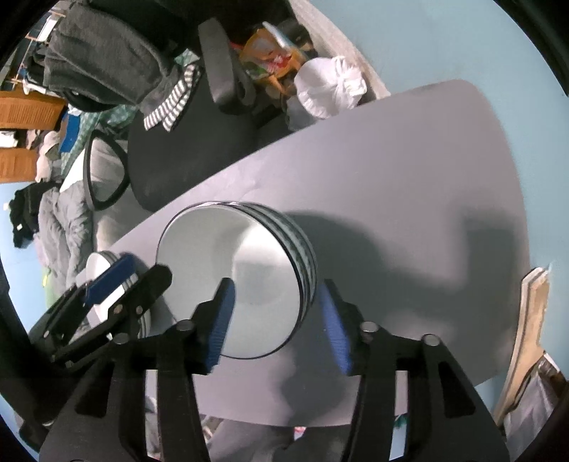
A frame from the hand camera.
**How much is the distance from the surface at (400, 70) to the surface at (246, 386) (cm)? Roughly is fine. Number only.**
59

**How much is the distance from the surface at (198, 272) to the surface at (148, 221) (cm)? Roughly is fine. Number only.**
17

**How much is the distance from the surface at (414, 324) to the surface at (180, 200) (cm)? Roughly is fine. Number only.**
30

**closer one? the surface at (315, 223) / the surface at (198, 272)**
surface at (198, 272)

**Answer this for the image: the surface at (246, 386) closer to the camera than the surface at (414, 324)? Return a boolean.**
False

**Camera-to-surface at (400, 70) range (cm)? Roughly is fine. Number only.**
27

**In this picture, how far from the camera is the surface at (148, 221) (cm)? Roughly is fine. Number only.**
28

**Need depth of the surface at (180, 200) from the camera. Use cm. Roughly is fine. Number only.**
25

